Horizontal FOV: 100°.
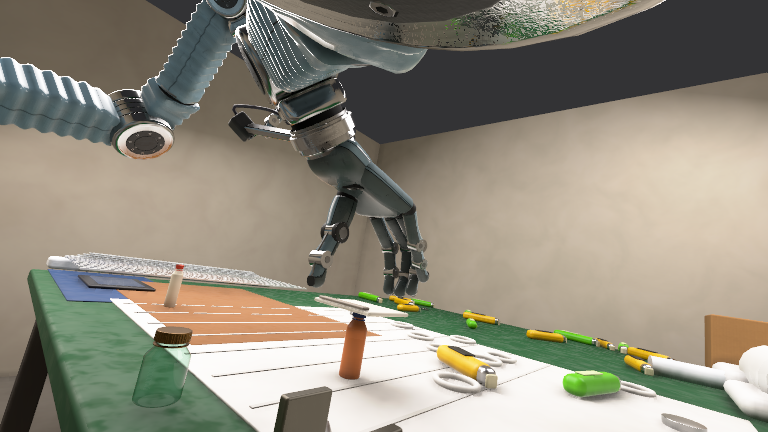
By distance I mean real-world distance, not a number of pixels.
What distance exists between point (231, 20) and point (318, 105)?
33.6 centimetres

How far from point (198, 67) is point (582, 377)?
3.383ft

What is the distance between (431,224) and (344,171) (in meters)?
3.233

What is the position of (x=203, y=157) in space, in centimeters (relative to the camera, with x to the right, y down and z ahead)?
(-148.9, -48.3, 268.9)

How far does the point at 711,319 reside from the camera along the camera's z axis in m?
1.501

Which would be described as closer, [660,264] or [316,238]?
[660,264]

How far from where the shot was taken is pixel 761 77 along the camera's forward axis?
2.118m

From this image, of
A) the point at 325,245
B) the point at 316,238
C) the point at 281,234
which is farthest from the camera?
the point at 316,238

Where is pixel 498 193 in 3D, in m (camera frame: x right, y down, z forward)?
(1.085, -0.213, 3.090)

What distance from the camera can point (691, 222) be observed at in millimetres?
2168

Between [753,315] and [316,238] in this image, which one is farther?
[316,238]

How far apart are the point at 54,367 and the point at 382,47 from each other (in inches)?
29.31

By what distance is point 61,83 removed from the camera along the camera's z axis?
47.9cm

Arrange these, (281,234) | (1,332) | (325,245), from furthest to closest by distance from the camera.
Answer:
(281,234), (1,332), (325,245)

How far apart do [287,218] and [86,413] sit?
297.7 cm

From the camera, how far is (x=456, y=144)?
11.595 ft

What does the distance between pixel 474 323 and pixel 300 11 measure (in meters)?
1.891

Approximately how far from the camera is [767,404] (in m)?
0.841

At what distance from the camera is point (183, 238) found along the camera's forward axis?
2583 mm

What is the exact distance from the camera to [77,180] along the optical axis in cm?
211.9

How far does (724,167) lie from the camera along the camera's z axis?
2129mm

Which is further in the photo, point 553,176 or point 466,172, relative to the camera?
point 466,172

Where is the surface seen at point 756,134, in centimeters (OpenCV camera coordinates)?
(236.5, -51.8, 207.0)
